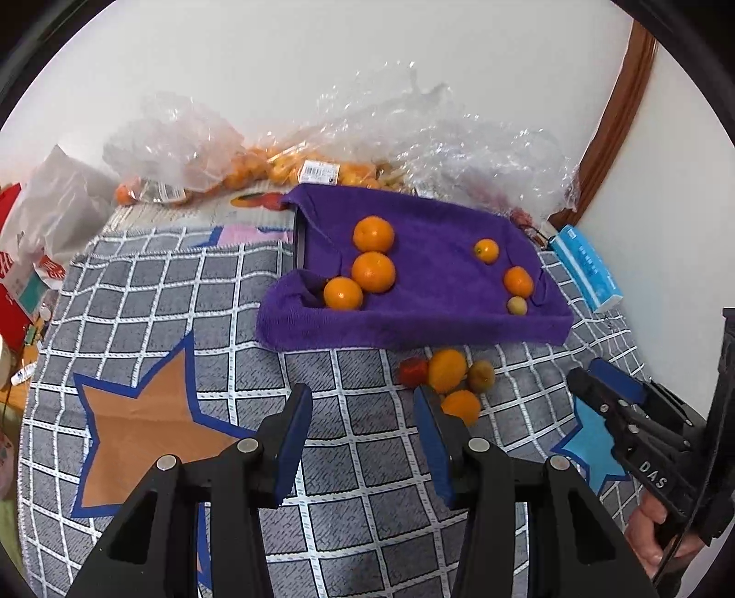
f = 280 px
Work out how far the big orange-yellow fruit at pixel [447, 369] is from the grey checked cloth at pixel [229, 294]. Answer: around 19.8 centimeters
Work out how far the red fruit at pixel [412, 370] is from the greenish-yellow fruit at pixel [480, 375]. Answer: around 6.3 centimeters
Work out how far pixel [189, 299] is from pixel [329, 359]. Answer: around 14.0 centimeters
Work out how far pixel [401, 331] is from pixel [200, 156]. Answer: around 27.9 centimeters
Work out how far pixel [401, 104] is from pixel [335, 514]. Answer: around 48.4 centimeters
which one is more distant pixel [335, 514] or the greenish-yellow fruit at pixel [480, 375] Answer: the greenish-yellow fruit at pixel [480, 375]
